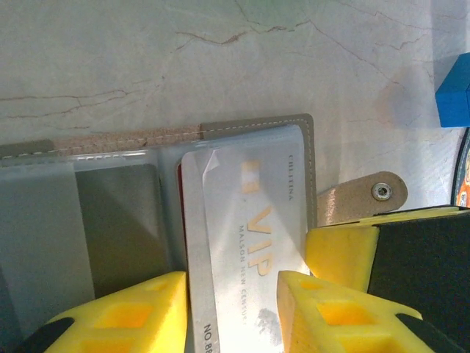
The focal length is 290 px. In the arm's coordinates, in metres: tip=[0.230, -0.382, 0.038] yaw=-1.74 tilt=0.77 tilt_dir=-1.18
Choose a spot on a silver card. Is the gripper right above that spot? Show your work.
Silver card: at (246, 221)
Where the gripper would land: (220, 280)
Offset right in the image: about 0.011 m
Offset up in the image: about 0.018 m
Image right, in the arm's axes = (cos(yaw), sin(yaw)) = (cos(-1.74), sin(-1.74)) = (-0.168, -0.986)
Image up, in the arm's axes = (-sin(yaw), cos(yaw)) = (0.986, -0.168)
Move = offset right * image right + offset up * image up = 0.011 * (-0.168, -0.986) + 0.018 * (0.986, -0.168) = (0.016, -0.014) m
Target = tip + move = (0.230, -0.382) + (0.016, -0.014) = (0.246, -0.396) m
Distance to move = sqrt(0.016^2 + (-0.014)^2) = 0.021 m
Lined up (within 0.02 m)? 0.021 >= 0.02, so no
